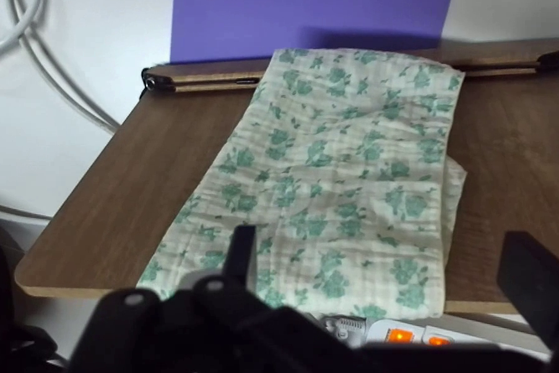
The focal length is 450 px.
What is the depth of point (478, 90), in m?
0.378
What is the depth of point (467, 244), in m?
0.257
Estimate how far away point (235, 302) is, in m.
0.109
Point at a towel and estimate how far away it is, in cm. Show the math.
Position in the image: (333, 173)
Edges: (209, 168), (460, 194)
Size in the image = √((460 - 209)² + (194 - 168)²) = 252 px
True size ≈ 16.2 cm
Distance = focal length · true size / size in the image = 450 · 16.2 / 252 = 28.9 cm
